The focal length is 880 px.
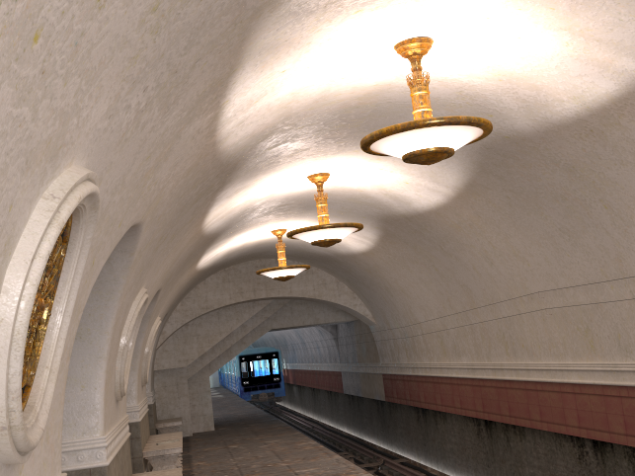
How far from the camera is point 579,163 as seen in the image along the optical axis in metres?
8.49

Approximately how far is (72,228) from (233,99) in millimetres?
2418

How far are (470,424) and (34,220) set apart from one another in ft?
44.2

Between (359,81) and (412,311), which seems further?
(412,311)

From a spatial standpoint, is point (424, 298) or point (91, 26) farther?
point (424, 298)

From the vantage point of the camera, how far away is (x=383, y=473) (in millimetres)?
18905

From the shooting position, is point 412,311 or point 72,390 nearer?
point 72,390

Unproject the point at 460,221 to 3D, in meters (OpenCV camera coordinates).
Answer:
(1.97, -0.22, 12.06)

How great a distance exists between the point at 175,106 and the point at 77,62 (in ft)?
6.70

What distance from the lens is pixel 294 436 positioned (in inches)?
731

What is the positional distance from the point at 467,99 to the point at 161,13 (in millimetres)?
5095

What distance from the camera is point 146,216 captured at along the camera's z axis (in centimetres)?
668

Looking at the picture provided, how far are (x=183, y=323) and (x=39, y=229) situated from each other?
57.3 feet

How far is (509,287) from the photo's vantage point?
1233cm

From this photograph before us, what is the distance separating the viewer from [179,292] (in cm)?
1752

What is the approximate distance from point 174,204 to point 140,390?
766 centimetres

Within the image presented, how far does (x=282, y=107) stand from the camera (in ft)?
24.3

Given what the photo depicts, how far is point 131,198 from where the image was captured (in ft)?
18.0

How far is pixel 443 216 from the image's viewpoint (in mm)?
12314

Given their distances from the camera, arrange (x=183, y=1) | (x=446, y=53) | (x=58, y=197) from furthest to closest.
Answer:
(x=446, y=53) → (x=183, y=1) → (x=58, y=197)

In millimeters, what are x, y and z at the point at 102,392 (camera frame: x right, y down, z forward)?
(-1912, 1372, 7794)

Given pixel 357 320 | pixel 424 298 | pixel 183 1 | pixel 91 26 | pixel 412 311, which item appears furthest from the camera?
pixel 357 320

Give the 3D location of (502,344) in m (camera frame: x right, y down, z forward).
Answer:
(2.82, 1.62, 13.37)
